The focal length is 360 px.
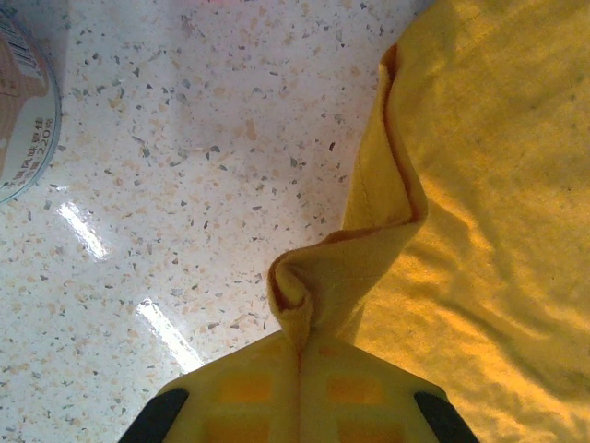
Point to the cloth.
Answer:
[310,286]

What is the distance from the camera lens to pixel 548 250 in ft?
0.518

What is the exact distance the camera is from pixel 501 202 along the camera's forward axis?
0.492 ft

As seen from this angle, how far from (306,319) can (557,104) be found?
0.139 metres

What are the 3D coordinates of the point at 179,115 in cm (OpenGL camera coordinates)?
(-4.1, 3.7, -12.7)

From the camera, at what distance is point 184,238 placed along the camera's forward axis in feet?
0.447

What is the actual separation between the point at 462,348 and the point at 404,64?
12.5 cm

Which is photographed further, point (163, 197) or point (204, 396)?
point (163, 197)

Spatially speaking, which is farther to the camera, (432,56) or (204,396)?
(432,56)

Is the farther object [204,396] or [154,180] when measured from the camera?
[154,180]

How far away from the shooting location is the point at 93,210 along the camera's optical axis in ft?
0.425

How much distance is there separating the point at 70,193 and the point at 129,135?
3.0 cm

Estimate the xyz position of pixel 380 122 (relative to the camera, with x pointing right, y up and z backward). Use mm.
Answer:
(31, 36, -132)

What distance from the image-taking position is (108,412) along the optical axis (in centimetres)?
14.6

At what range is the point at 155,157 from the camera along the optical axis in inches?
5.07

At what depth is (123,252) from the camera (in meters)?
0.134

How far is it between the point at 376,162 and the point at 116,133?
0.094 metres

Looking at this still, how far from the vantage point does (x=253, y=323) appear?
147mm
